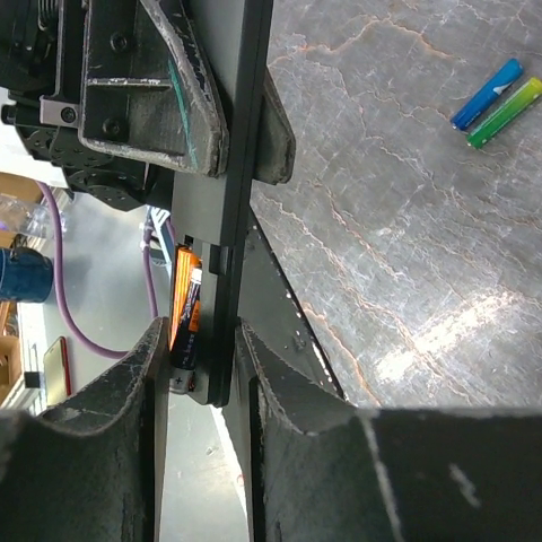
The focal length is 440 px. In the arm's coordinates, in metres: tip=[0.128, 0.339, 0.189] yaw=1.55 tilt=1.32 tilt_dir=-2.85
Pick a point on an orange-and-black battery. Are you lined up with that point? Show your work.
Orange-and-black battery: pixel (183, 347)
Where the gripper would land if lowered straight down: (432, 356)
Offset right in the image ≈ 0.001 m
Offset up in the image ≈ -0.008 m (measured parallel to the ground, though from here the point appears above the landing spot)
Image right, in the arm's axes = (cos(yaw), sin(yaw)) = (cos(1.55), sin(1.55)) = (0.021, 1.000)
Image up, in the arm's axes = (-sin(yaw), cos(yaw)) = (-1.000, 0.021)
Move = offset right · image right + offset up · image up = 0.001 · (0.021, 1.000) + (-0.008) · (-1.000, 0.021) = (0.008, 0.001) m
Target = tip + move = (0.128, 0.339) + (0.008, 0.001) = (0.136, 0.340) m
Distance to move = √(0.008² + 0.001²) = 0.008 m
Lined up (within 0.02 m)? 0.008 < 0.02, so yes
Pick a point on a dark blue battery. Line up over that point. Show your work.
Dark blue battery: pixel (507, 76)
Where the gripper would land if lowered straight down: (432, 356)
Offset right in the image ≈ 0.070 m
Offset up in the image ≈ 0.149 m
Image right, in the arm's axes = (cos(yaw), sin(yaw)) = (cos(1.55), sin(1.55)) = (0.021, 1.000)
Image up, in the arm's axes = (-sin(yaw), cos(yaw)) = (-1.000, 0.021)
Move = offset right · image right + offset up · image up = 0.070 · (0.021, 1.000) + 0.149 · (-1.000, 0.021) = (-0.148, 0.073) m
Target = tip + move = (0.128, 0.339) + (-0.148, 0.073) = (-0.020, 0.412) m
Distance to move = √((-0.148)² + 0.073²) = 0.165 m
Lined up to begin with (within 0.02 m)? 0.165 ≥ 0.02, so no
